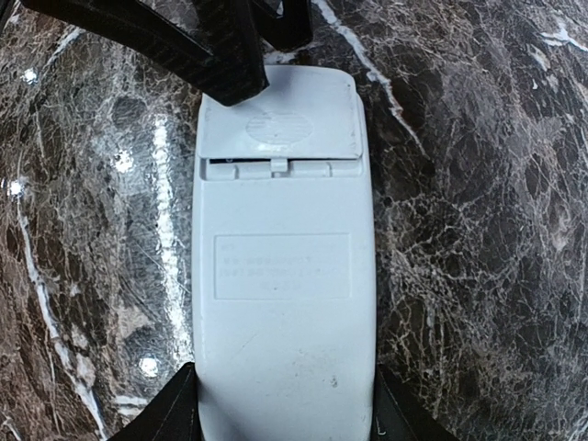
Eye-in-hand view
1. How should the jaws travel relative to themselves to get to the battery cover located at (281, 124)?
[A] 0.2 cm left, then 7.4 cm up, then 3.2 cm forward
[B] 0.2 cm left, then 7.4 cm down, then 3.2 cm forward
A
